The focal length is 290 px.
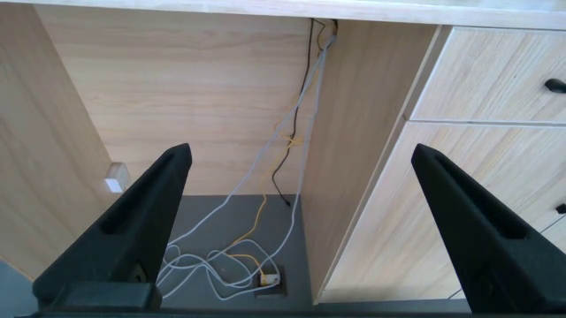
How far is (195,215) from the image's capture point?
119.9cm

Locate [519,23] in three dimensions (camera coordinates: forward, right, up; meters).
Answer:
(0.305, 0.242, 0.146)

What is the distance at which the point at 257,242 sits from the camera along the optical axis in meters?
1.14

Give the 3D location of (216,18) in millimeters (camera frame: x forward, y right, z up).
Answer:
(769, -174, 385)

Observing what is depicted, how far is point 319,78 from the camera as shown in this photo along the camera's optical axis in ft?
2.80

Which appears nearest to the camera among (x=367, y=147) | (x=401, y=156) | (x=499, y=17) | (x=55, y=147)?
(x=499, y=17)

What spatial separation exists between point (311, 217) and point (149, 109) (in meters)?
0.65

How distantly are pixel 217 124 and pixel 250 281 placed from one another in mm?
559

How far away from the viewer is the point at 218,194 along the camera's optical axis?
126.9 centimetres

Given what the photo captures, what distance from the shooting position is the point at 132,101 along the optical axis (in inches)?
36.61

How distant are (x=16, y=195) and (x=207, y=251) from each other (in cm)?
59.4

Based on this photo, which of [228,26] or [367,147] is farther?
[228,26]

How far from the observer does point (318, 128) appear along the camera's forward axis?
0.91 m

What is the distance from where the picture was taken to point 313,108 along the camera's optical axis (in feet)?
3.12

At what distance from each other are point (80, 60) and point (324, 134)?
2.352 feet

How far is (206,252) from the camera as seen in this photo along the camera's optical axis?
1105 mm

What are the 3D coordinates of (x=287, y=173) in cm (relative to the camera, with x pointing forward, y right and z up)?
(118.6, 1.9, -3.2)

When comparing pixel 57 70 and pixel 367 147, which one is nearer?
pixel 367 147

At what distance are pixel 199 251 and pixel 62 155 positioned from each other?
21.33 inches

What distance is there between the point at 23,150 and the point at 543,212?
1.12 metres

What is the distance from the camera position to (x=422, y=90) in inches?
14.32

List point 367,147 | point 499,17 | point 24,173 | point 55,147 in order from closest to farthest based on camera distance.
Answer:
point 499,17 < point 367,147 < point 24,173 < point 55,147

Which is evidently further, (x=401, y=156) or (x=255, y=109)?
(x=255, y=109)
